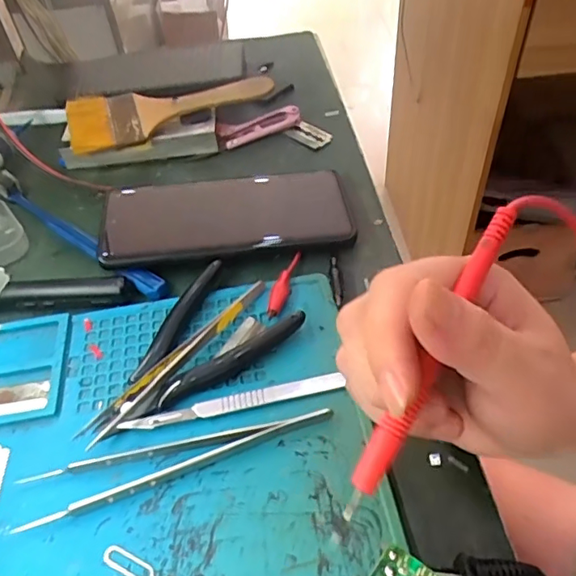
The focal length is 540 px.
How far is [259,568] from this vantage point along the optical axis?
0.761 ft

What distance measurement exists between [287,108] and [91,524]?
13.55 inches

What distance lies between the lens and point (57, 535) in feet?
0.810

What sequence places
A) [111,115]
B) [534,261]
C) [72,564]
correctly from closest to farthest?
1. [72,564]
2. [111,115]
3. [534,261]

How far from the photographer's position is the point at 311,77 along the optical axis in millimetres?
502

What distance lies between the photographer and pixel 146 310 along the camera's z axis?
0.331 m

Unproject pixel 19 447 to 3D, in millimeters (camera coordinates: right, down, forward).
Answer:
(-137, 81, 276)

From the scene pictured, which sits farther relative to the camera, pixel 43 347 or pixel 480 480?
pixel 43 347

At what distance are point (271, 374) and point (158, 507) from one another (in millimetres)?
87

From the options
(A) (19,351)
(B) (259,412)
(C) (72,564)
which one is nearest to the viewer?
(C) (72,564)

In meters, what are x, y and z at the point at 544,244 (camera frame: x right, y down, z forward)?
(0.535, -0.090, 1.128)

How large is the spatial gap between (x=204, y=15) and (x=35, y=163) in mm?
1731

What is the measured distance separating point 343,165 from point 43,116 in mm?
268

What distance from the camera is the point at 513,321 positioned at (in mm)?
198

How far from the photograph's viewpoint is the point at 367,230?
36.4 centimetres

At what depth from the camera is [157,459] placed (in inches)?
10.48

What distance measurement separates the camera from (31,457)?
10.71 inches

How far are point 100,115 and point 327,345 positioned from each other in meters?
0.266

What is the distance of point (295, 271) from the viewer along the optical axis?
1.115 ft

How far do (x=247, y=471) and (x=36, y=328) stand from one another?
158 millimetres

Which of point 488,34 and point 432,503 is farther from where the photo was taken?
point 488,34

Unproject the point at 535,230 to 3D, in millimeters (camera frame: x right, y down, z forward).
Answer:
(501, -117, 1098)

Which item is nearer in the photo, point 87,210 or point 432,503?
point 432,503
